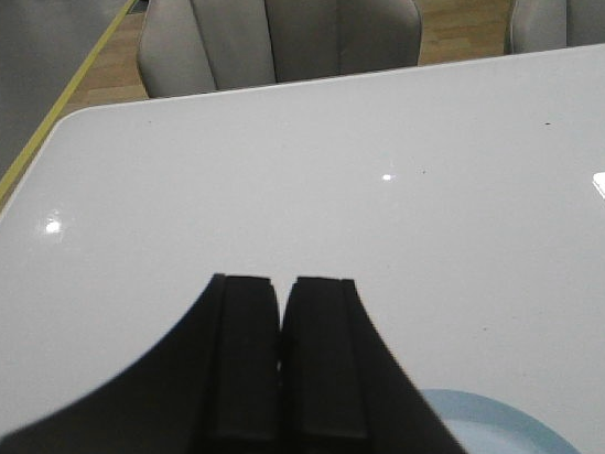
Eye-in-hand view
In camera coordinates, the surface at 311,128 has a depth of 66.6 cm.
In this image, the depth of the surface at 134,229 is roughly 55.6 cm.
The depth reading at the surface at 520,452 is 35.2 cm.
